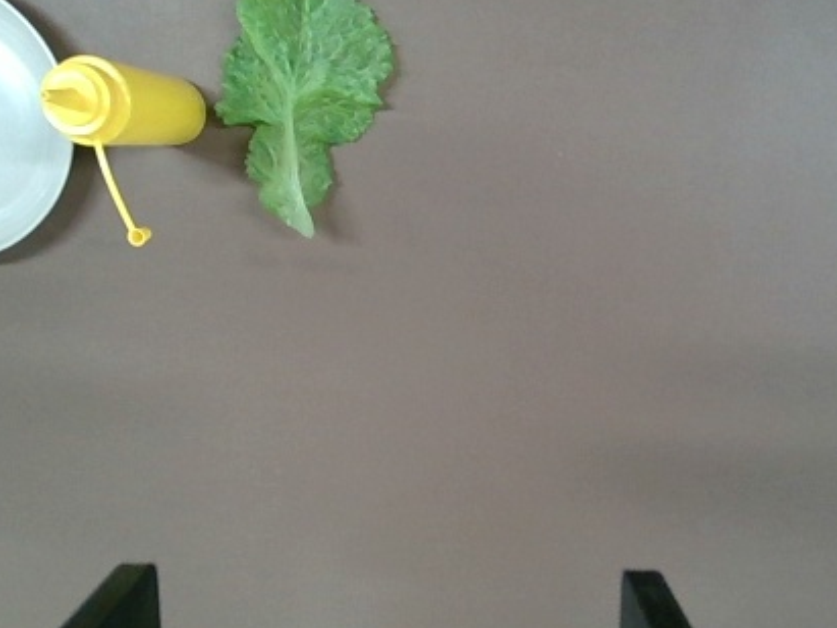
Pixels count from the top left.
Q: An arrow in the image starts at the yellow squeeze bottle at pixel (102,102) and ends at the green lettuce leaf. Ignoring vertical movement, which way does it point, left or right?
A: right
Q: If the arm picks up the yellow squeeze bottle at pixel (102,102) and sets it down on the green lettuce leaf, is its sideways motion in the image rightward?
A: yes
